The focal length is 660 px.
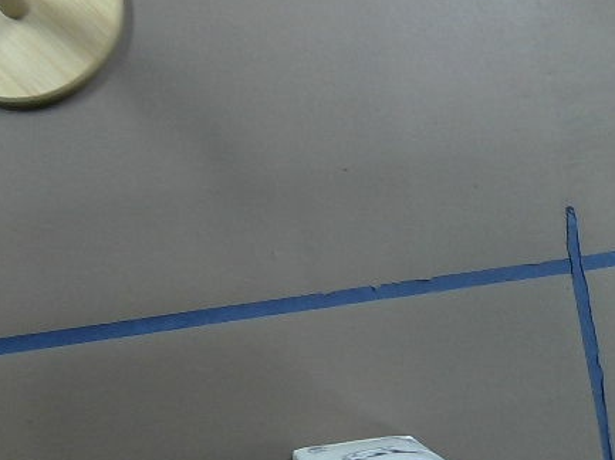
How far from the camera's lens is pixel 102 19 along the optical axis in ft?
1.357

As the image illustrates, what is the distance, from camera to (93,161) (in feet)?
1.343

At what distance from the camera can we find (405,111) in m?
0.436

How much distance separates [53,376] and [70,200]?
107 mm

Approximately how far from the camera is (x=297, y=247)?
0.416 meters

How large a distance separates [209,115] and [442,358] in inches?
8.39

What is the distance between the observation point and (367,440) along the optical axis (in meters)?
0.392

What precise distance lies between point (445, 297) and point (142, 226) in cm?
19.6

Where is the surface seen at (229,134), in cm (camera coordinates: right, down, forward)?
(-5.0, -6.1, 42.1)

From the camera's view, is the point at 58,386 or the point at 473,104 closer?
the point at 58,386

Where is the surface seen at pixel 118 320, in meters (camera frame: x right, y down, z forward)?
(-0.115, 0.055, 0.398)

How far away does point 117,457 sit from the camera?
1.271 feet

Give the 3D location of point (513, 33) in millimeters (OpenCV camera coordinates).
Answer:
(138, -132, 452)

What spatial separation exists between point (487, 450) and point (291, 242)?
0.180m

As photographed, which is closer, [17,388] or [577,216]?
[17,388]

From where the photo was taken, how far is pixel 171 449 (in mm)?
392

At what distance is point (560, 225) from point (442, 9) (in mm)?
163

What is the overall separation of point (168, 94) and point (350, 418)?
23.3 cm

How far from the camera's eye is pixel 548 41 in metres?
0.454

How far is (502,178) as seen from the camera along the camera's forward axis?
1.435ft

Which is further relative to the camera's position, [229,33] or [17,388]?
[229,33]
